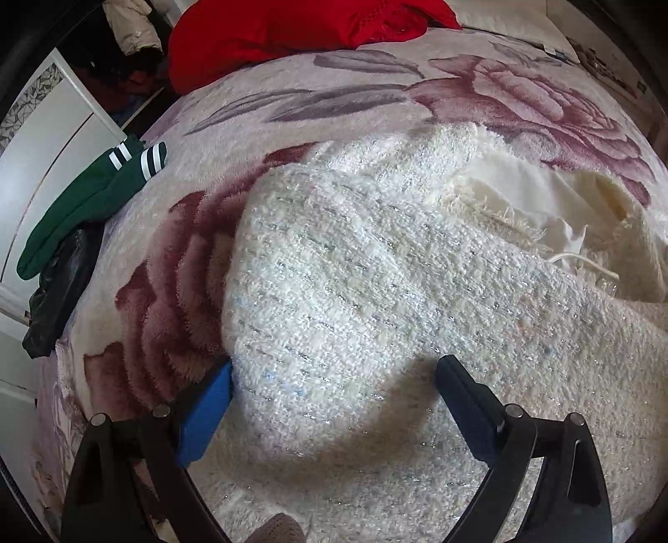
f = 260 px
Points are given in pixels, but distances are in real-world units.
line length the point at (x=226, y=475) to the point at (x=491, y=341): 155 millimetres
line length the point at (x=532, y=293) to the point at (x=218, y=124): 410 millimetres
line length the point at (x=206, y=136) to the point at (x=238, y=391): 345 millimetres
the point at (x=532, y=293) or the point at (x=206, y=136) nearer camera: The point at (x=532, y=293)
sensor-to-point at (x=355, y=313) distance: 110 millimetres
viewer distance to the point at (x=226, y=475): 102 millimetres
lens-to-point at (x=238, y=391) distance: 102 millimetres
lens-to-point at (x=491, y=341) distance: 100 millimetres
